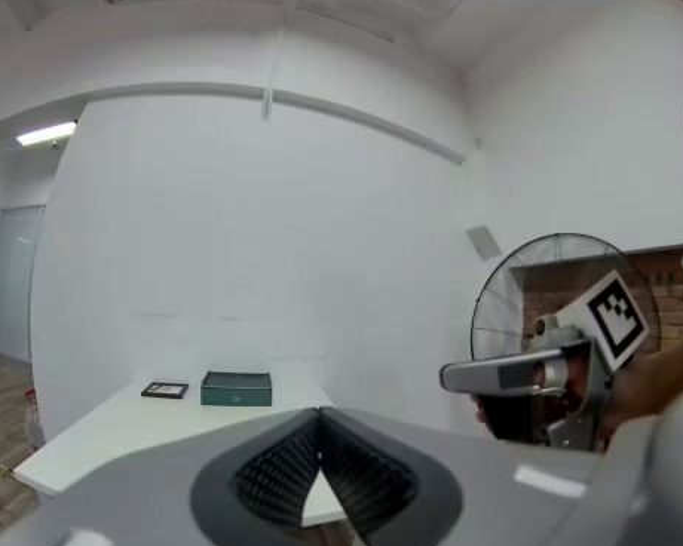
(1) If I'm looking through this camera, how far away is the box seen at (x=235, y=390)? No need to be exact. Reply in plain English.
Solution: Maybe 0.60 m.
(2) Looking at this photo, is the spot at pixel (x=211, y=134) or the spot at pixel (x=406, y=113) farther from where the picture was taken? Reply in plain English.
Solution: It would be the spot at pixel (x=406, y=113).
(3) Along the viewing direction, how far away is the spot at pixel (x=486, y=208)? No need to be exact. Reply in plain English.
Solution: The camera is 1.30 m from the spot at pixel (x=486, y=208).
